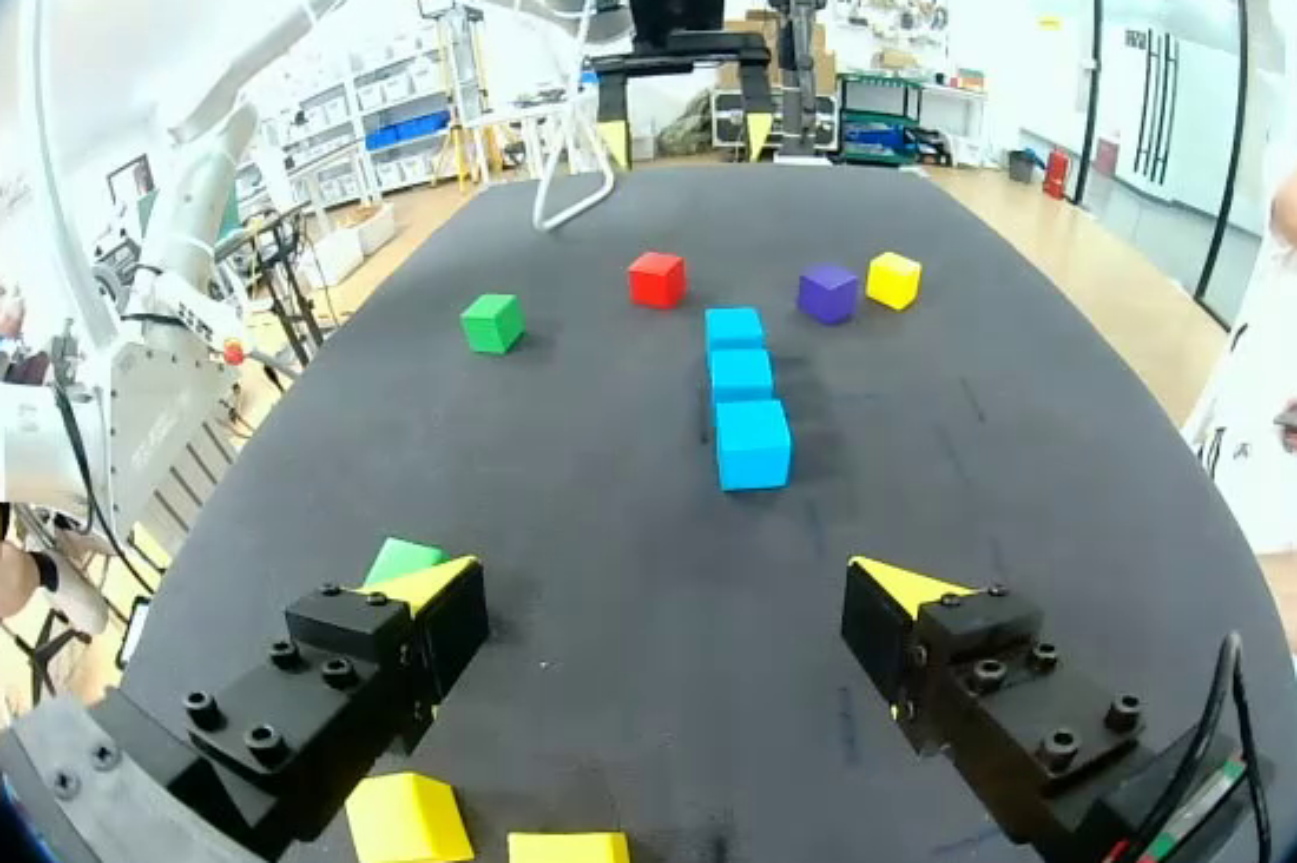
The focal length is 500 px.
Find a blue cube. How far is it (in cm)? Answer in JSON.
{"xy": [753, 442], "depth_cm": 21.1}
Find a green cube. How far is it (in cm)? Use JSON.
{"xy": [491, 324], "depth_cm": 31.2}
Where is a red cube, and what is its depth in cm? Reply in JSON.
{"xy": [659, 284], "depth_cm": 34.9}
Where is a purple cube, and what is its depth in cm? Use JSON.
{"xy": [826, 288], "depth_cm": 31.8}
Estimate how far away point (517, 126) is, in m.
3.54
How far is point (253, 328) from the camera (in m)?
2.09
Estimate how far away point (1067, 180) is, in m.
3.25
